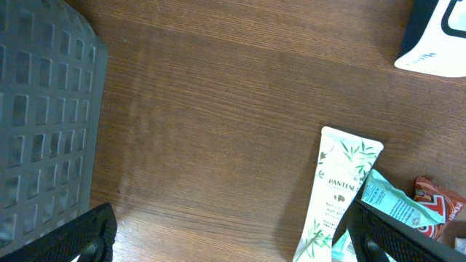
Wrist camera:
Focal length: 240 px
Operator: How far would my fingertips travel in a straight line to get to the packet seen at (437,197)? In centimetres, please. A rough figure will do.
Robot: 32 centimetres
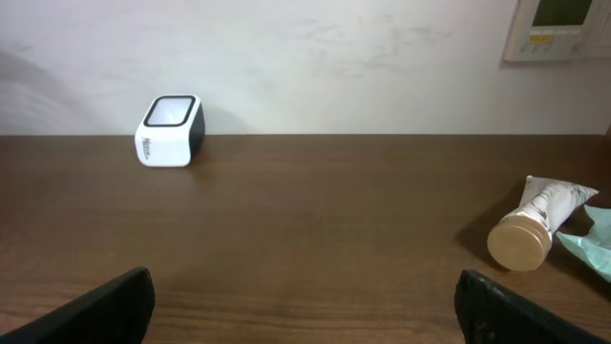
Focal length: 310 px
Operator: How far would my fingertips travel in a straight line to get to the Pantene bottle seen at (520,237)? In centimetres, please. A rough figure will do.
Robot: 28 centimetres
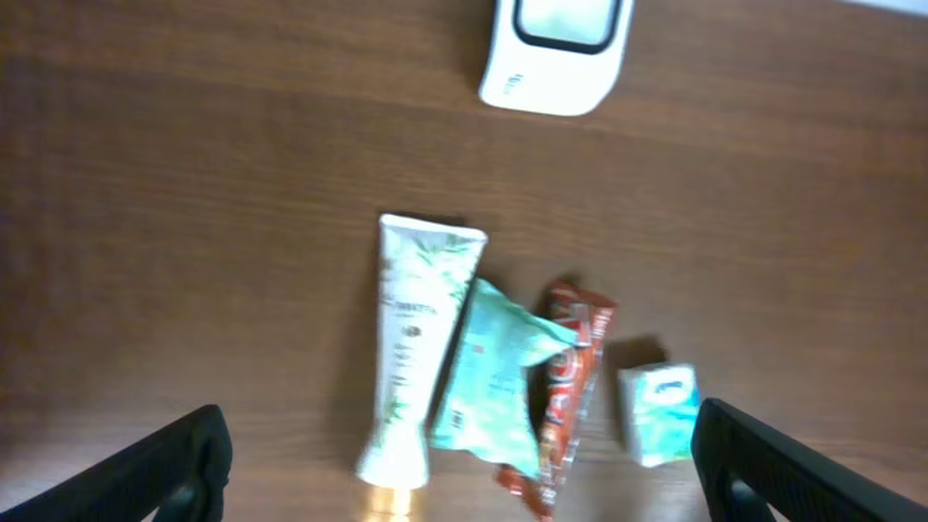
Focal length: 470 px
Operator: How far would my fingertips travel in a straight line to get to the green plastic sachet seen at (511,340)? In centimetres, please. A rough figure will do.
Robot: 24 centimetres
